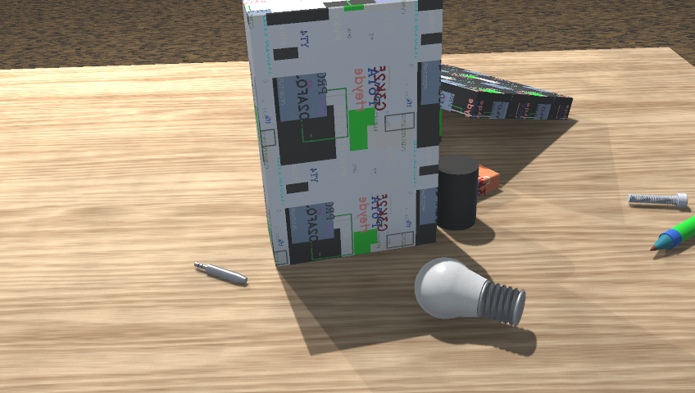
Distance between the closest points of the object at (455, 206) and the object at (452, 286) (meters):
0.089 m
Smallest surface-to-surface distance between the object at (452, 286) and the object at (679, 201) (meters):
0.198 m
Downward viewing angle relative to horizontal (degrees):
29 degrees
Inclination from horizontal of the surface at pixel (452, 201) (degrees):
90 degrees
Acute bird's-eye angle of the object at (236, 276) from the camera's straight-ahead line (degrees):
60 degrees
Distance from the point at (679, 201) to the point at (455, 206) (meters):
0.199 m
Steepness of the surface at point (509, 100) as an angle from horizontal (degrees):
90 degrees
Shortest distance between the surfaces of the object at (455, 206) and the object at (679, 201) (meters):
0.137 m
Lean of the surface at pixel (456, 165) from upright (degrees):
90 degrees
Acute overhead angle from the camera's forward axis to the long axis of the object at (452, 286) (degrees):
61 degrees
